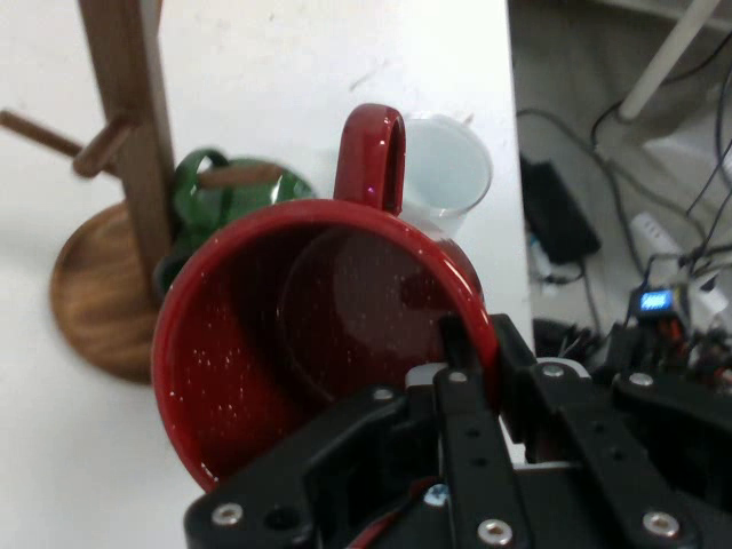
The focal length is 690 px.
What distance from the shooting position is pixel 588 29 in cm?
155.7

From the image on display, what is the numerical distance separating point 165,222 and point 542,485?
30.1 centimetres

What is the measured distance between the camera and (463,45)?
2.126ft

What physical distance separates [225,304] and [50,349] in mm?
260

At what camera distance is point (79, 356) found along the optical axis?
43.0 centimetres

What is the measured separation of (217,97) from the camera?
0.558 meters

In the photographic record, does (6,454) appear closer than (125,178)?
No

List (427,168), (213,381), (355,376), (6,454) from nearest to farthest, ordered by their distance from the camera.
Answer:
1. (213,381)
2. (355,376)
3. (6,454)
4. (427,168)

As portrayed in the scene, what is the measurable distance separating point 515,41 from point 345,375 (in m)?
1.387

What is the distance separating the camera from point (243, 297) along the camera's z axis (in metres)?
0.227

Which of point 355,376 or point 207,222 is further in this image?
point 207,222

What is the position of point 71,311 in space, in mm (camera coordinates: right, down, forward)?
(-185, 24, 437)

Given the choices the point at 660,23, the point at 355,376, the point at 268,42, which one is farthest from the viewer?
the point at 660,23

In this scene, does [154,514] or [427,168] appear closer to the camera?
[154,514]

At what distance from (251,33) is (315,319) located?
1.388 ft

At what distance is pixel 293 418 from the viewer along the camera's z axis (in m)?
0.246

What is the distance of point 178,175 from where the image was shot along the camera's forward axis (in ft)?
1.191

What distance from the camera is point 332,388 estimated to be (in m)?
0.256

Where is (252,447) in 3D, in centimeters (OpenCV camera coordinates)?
(-3.7, 5.7, 22.6)

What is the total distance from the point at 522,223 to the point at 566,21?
1.166 meters

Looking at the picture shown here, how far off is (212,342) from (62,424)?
0.239 meters

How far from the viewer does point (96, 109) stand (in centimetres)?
52.9

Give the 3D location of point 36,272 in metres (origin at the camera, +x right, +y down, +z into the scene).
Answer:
(-0.214, -0.001, 0.453)
